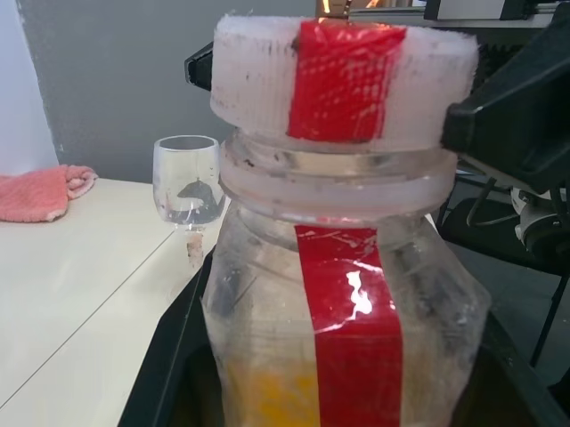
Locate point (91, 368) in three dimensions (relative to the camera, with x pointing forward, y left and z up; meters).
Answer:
(0.307, 0.174, -0.137)

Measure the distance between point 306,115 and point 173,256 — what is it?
44.7 centimetres

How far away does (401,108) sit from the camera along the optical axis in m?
0.060

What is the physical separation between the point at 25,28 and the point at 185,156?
2.153ft

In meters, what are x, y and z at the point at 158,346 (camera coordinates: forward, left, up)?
(0.061, 0.023, -0.023)

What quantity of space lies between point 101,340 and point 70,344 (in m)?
0.027

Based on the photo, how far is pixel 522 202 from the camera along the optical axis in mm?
359

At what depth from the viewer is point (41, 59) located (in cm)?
70.6

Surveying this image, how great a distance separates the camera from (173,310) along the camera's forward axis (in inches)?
2.69

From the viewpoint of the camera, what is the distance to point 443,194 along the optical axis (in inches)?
2.62

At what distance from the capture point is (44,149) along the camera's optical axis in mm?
775

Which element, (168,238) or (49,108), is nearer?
(168,238)

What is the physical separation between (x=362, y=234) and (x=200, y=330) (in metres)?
0.033

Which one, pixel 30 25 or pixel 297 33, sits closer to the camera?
pixel 297 33

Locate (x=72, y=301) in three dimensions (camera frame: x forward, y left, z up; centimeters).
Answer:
(38.7, 24.0, -9.6)

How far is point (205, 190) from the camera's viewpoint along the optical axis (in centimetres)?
32.4

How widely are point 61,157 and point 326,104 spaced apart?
3.072 ft

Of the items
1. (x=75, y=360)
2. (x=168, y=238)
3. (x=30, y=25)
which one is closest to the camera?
(x=75, y=360)

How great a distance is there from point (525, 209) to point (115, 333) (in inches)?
16.78

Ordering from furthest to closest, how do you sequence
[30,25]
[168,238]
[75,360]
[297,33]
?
[30,25], [168,238], [75,360], [297,33]

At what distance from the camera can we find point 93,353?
12.69 inches

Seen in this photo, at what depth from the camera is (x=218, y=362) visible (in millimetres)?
61

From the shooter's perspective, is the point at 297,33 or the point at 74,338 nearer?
the point at 297,33
